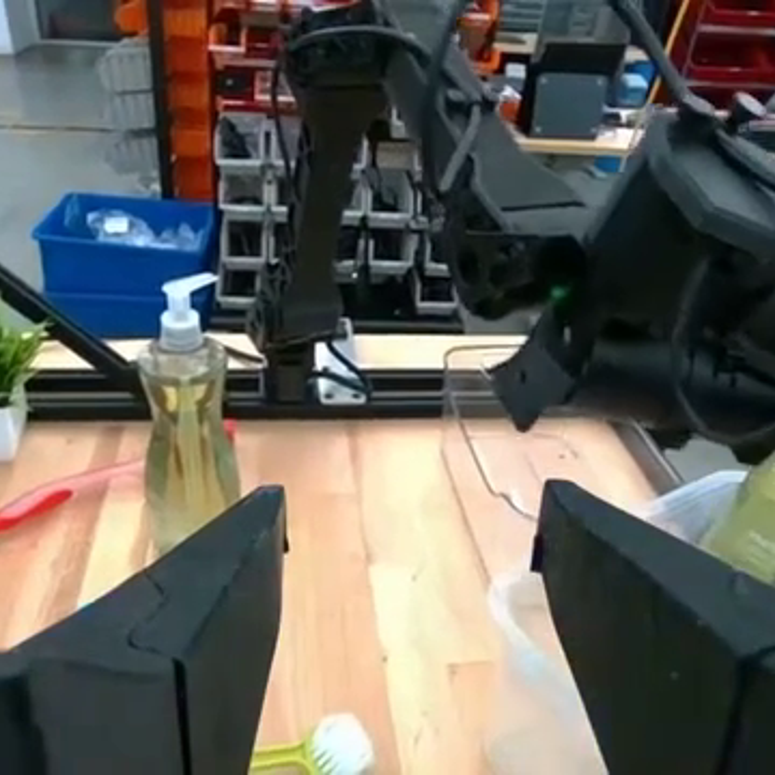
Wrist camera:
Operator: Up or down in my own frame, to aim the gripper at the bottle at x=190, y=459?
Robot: Go down.
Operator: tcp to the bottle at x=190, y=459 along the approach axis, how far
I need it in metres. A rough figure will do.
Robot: 0.38 m or so.
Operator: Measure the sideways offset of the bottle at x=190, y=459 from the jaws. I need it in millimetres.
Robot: Roughly 124 mm to the left.
